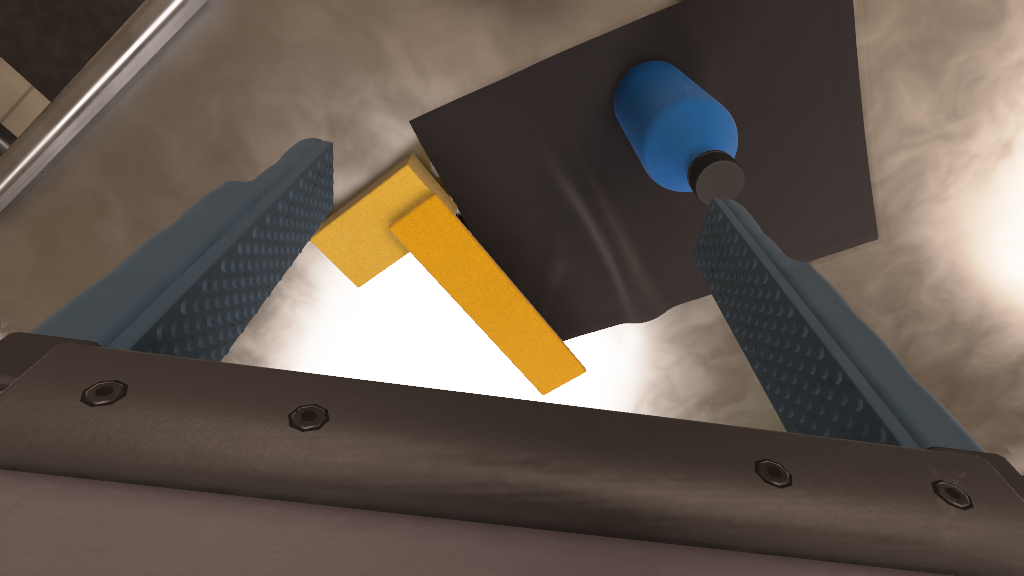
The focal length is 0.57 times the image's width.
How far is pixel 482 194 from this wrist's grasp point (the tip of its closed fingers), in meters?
0.394

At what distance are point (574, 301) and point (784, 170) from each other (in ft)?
0.815

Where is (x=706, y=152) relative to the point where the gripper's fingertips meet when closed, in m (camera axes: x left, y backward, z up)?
(-0.117, -0.158, 0.054)

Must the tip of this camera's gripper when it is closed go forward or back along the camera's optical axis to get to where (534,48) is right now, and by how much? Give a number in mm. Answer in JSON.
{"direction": "forward", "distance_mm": 319}

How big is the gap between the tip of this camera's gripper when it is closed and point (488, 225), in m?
0.407

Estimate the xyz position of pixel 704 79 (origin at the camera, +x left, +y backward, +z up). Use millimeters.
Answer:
(-174, -534, 188)

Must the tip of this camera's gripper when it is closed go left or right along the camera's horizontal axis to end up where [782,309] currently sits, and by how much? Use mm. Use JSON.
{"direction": "right", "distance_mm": 64}

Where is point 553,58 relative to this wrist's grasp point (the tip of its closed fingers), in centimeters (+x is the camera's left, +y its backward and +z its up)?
(-3.4, -32.1, 17.5)

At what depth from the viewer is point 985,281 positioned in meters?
0.641

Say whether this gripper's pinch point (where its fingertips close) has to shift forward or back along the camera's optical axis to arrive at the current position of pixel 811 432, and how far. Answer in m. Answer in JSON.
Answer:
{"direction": "back", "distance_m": 0.078}

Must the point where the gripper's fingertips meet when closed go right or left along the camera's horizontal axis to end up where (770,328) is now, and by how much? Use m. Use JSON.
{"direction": "right", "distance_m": 0.063}

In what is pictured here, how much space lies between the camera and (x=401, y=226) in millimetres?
566

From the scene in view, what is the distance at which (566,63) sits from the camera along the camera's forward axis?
0.530m

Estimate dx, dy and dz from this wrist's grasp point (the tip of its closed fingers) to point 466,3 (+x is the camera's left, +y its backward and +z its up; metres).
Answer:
(0.042, -0.301, 0.214)

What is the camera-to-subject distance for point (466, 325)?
26.61 inches

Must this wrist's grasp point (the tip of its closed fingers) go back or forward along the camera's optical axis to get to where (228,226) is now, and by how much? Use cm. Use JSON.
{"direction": "back", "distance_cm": 7.3}

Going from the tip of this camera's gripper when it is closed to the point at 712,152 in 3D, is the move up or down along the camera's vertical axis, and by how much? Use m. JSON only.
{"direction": "up", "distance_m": 0.053}

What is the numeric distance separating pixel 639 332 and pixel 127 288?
613 mm

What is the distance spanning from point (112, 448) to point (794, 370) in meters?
0.132

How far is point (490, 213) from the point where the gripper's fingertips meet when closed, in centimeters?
40.1
